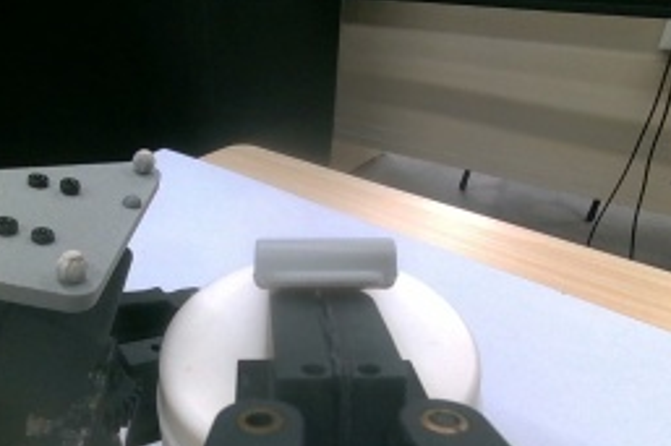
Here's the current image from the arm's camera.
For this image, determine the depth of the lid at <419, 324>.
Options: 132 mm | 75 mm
132 mm
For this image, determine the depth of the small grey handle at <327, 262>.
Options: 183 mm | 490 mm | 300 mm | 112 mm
112 mm
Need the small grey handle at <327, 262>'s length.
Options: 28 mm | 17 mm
28 mm
